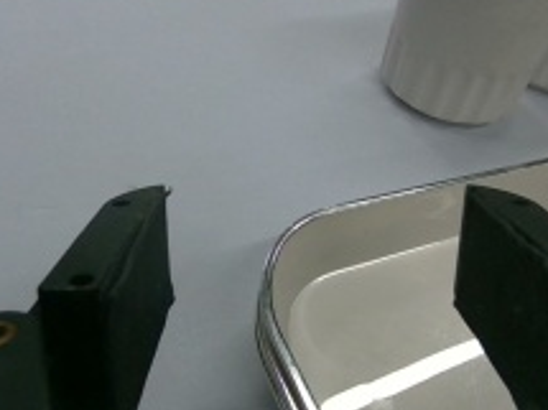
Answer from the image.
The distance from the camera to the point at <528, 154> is 23.0cm.
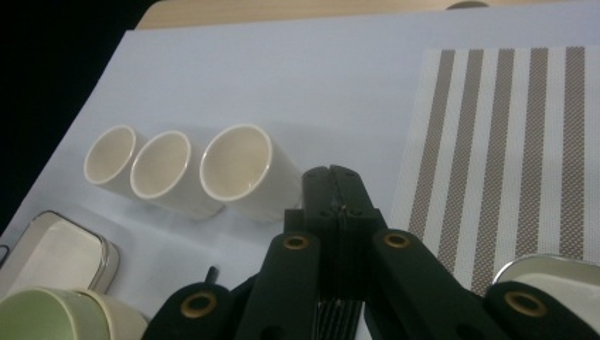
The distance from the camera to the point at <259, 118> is 32.9cm.
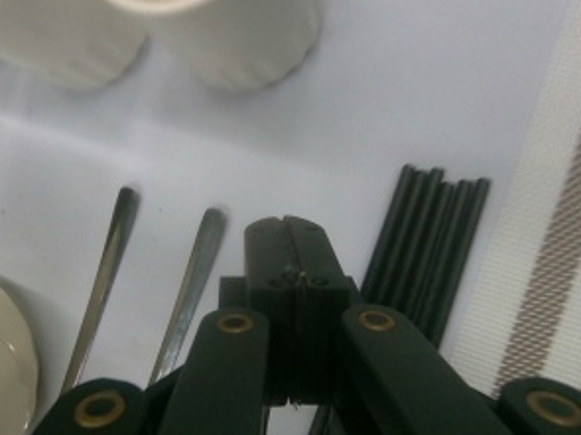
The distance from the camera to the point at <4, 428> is 14.5cm.
